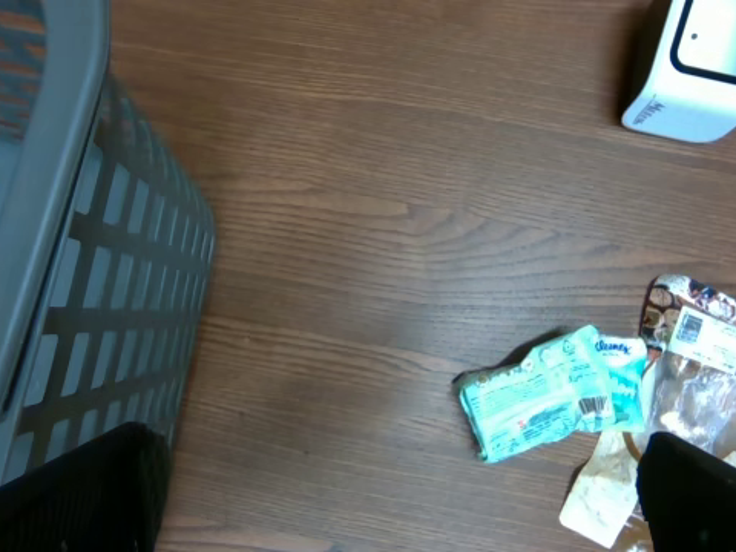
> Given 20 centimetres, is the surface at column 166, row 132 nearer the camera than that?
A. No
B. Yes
A. No
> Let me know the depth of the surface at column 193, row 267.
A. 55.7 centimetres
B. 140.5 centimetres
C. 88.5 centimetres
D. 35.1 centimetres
D. 35.1 centimetres
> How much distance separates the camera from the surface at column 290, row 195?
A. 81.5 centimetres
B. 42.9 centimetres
B. 42.9 centimetres
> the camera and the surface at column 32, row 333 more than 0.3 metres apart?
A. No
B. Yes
A. No
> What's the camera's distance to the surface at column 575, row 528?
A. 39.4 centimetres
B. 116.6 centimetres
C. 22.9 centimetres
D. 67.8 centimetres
A. 39.4 centimetres
